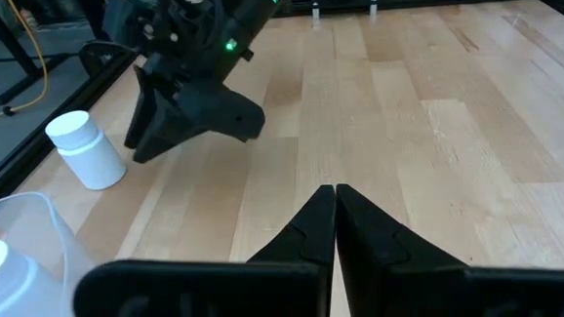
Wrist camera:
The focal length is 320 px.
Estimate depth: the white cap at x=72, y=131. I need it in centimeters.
roughly 27.2 centimeters
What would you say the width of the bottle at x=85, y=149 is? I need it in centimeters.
roughly 4.0 centimeters
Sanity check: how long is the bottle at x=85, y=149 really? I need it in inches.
roughly 3.0 inches
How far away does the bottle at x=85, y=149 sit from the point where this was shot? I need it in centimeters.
roughly 28.3 centimeters
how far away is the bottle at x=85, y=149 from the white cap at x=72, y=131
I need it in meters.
roughly 0.020 meters
